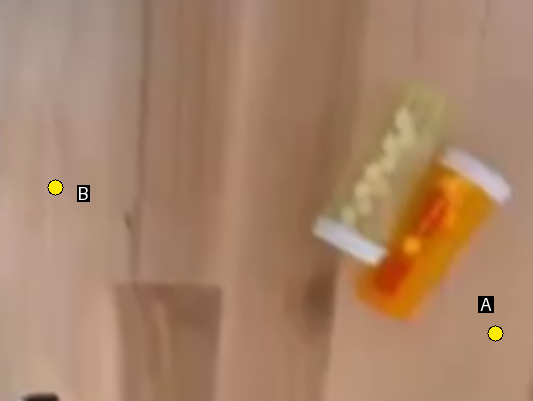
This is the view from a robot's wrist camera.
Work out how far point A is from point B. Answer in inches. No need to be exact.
7 inches
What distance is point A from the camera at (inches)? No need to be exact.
It's about 13 inches away.
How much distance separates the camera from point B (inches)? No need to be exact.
Point B sits about 11 inches away.
